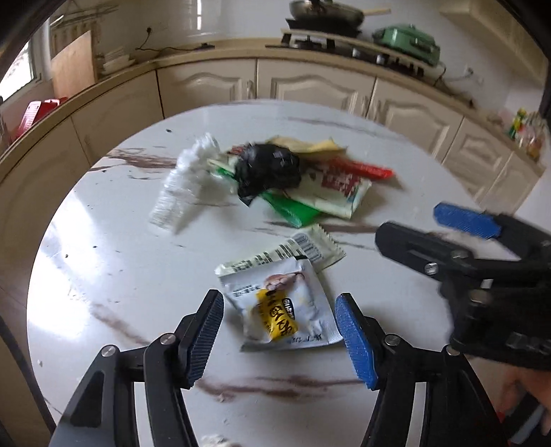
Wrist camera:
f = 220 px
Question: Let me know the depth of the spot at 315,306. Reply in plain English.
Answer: In this image, the depth of the spot at 315,306 is roughly 11.7 cm.

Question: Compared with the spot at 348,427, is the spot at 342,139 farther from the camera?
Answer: Yep.

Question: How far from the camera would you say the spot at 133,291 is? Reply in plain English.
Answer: From where the picture was taken, the spot at 133,291 is about 12.4 cm away.

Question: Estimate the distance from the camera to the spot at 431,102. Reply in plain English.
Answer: From the lens, the spot at 431,102 is about 55.2 cm away.

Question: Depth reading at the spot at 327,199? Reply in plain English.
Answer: The camera's distance to the spot at 327,199 comes out to 17.1 cm.

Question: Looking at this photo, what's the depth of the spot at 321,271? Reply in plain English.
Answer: From the viewpoint of this photo, the spot at 321,271 is 14.0 cm away.

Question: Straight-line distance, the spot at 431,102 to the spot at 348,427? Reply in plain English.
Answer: The straight-line distance between the spot at 431,102 and the spot at 348,427 is 87.7 cm.

